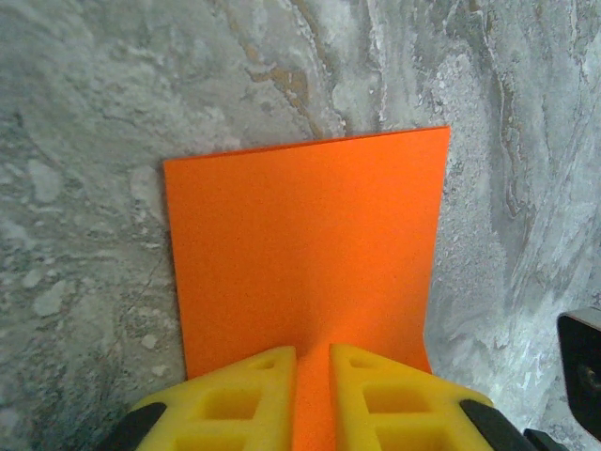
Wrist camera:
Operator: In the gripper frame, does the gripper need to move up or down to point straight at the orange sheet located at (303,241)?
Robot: up
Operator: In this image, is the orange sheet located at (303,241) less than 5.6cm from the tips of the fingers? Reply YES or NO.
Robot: YES
